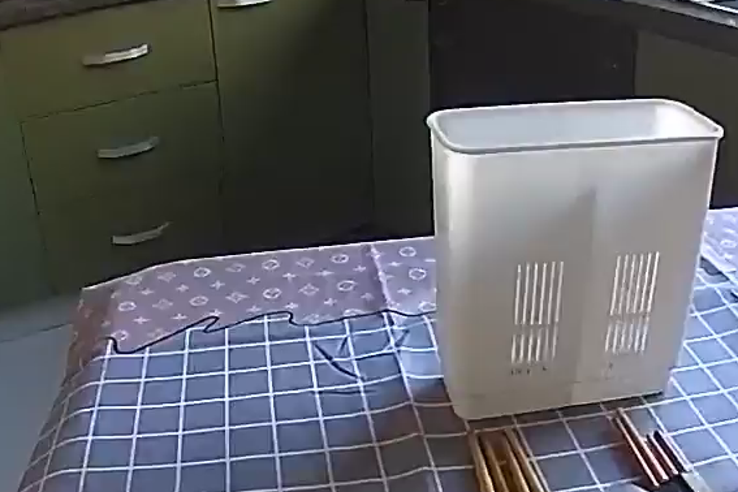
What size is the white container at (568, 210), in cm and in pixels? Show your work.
Physical size ~ 16.3 cm
Opposite edges: (574, 103), (585, 401)
Size in pixels = sqrt((585 - 574)**2 + (401 - 103)**2) = 298 px
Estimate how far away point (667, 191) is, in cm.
36.4
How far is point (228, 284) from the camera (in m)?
0.590
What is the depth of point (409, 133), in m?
1.922
